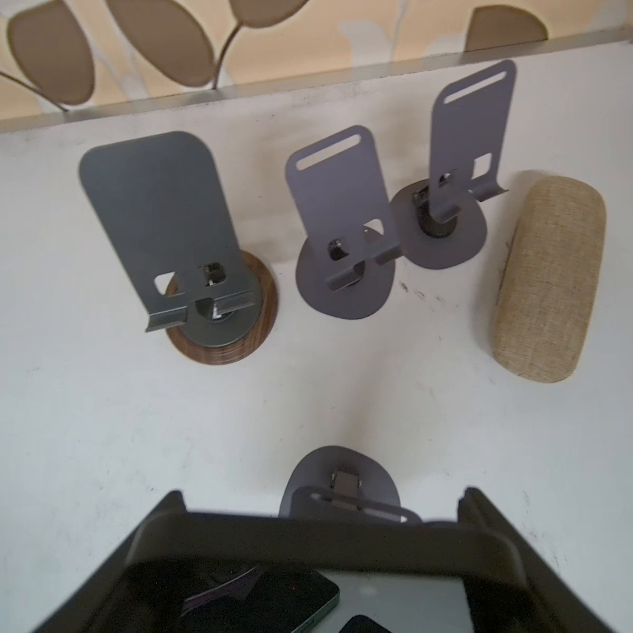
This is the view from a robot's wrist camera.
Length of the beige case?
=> About 15.8 centimeters
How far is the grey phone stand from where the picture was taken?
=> About 24.3 centimeters
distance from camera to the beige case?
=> About 25.8 centimeters
